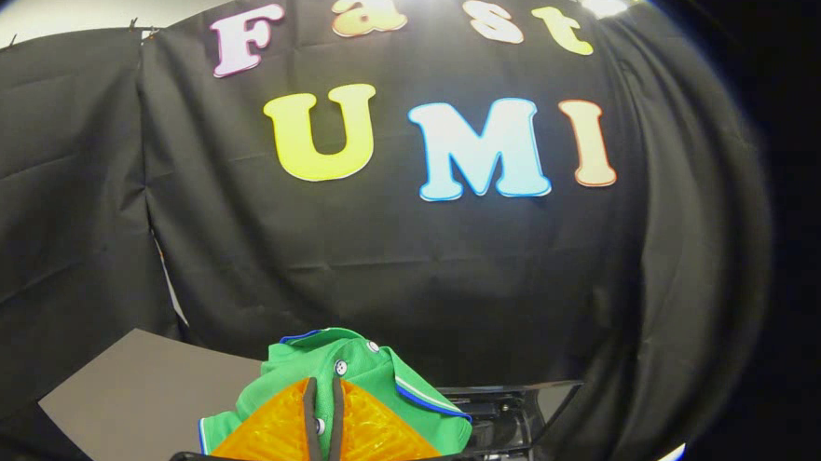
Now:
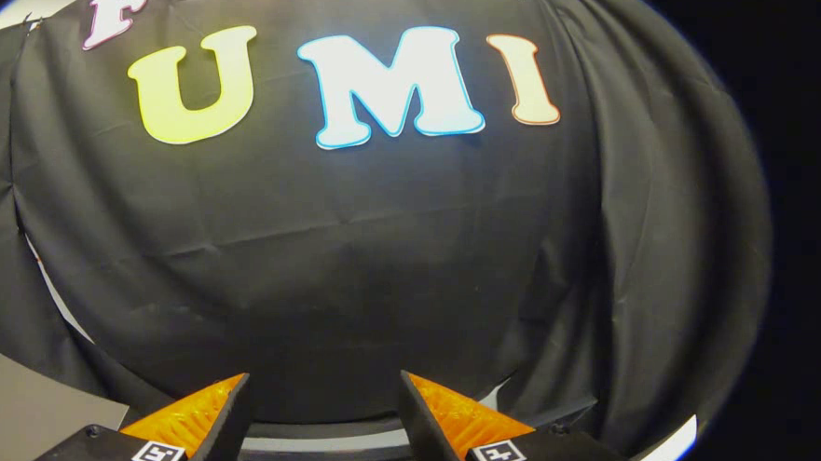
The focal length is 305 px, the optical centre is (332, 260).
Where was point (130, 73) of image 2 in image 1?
[266, 110]
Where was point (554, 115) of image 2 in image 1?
[610, 177]
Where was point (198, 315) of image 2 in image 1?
[301, 320]
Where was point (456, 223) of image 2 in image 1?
[521, 266]
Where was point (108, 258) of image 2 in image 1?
[230, 263]
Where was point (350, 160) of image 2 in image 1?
[445, 211]
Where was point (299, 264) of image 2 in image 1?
[395, 288]
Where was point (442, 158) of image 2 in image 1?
[515, 215]
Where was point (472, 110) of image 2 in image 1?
[542, 176]
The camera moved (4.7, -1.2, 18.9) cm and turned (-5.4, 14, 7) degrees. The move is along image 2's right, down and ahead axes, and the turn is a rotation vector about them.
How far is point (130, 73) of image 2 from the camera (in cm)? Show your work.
Match in image 1: (266, 110)
Lens distortion: too large to triangulate
Estimated depth ~ 47.8 cm
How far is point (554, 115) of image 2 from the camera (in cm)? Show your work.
Match in image 1: (610, 177)
Lens distortion: too large to triangulate
Estimated depth ~ 53.2 cm
